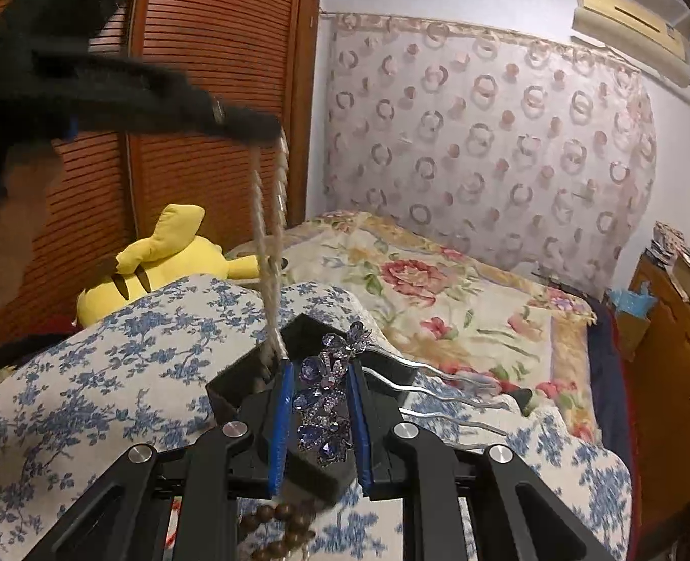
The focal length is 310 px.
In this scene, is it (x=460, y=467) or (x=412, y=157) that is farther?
(x=412, y=157)

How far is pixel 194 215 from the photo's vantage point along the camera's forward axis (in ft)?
2.151

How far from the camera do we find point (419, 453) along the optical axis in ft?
0.215

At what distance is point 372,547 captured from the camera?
162 mm

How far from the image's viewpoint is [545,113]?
4.549 feet

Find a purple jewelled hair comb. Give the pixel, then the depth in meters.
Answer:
(327, 398), 0.114 meters

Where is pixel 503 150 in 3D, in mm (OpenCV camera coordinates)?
(991, -801, 1627)

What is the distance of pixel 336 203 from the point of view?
2350 mm

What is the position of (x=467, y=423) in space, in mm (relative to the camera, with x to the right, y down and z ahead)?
(121, 136, 263)

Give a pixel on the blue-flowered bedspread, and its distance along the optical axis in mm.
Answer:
(84, 388), 236 mm

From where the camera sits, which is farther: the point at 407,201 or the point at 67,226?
the point at 407,201

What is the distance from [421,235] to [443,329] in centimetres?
135.5

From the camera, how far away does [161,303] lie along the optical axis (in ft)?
1.280

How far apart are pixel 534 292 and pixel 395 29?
6.005 ft

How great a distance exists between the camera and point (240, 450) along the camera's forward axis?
0.226 ft

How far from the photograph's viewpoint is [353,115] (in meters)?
1.991

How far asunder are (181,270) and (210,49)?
0.744 metres

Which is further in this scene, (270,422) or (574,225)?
(574,225)

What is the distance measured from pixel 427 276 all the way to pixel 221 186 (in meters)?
0.824
